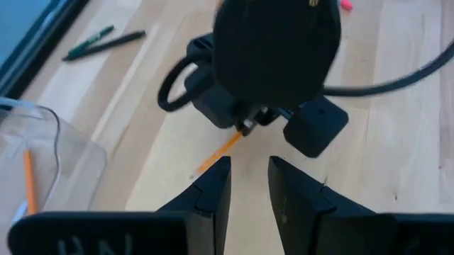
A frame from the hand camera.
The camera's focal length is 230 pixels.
How far does the camera sit from the green pencil at (x=103, y=32), in centimetres? Just the number.
=> 40.3
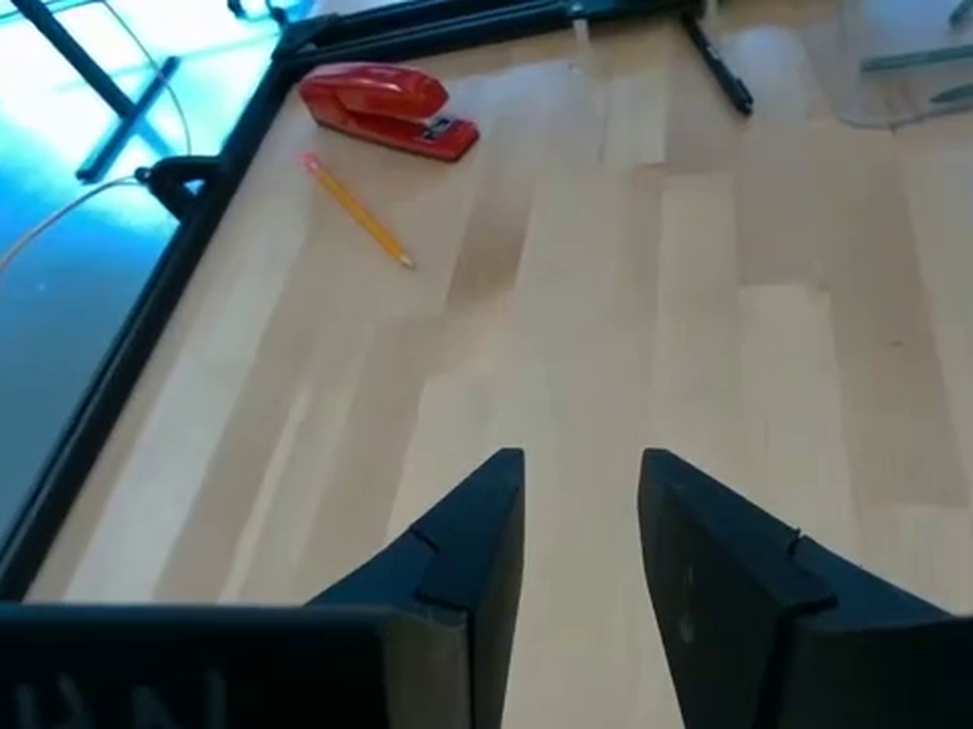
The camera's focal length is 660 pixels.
How far does the camera sit from the black pen at (x=732, y=88), in centimetres? Just the number.
=> 46.4
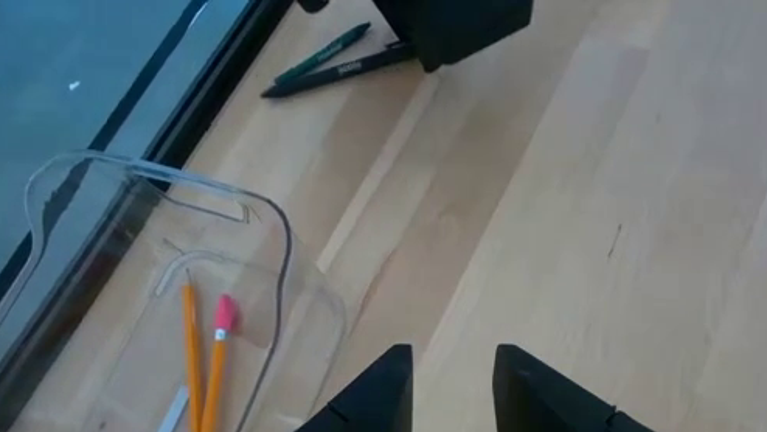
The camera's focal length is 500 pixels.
How far does the camera sit from the black pen at (x=399, y=53), in centimetres? Just the number.
=> 38.0
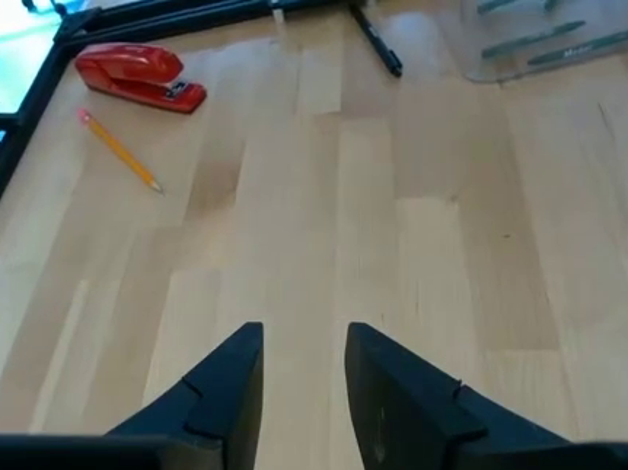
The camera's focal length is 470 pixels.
How far does the camera sit from the black pen at (x=386, y=56), in centimetres? Just the number.
=> 46.6
